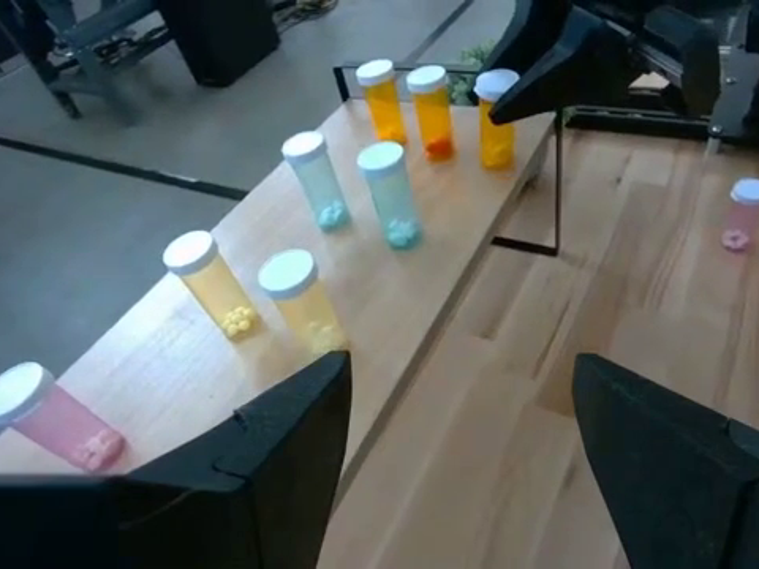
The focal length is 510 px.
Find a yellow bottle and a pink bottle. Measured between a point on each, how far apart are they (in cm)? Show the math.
Yellow bottle: pixel (497, 79), depth: about 31.6 cm
Pink bottle: pixel (27, 403), depth: about 21.2 cm
Gap across the image: about 27.5 cm
Depth gap = 31.6 - 21.2 = 10.4 cm
Straight-line distance = sqrt(gap across the image^2 + depth gap^2) = sqrt(27.5^2 + 10.4^2) = 29.4 cm
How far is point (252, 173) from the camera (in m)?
2.334
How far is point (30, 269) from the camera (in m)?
2.136
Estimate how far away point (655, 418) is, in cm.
7.7
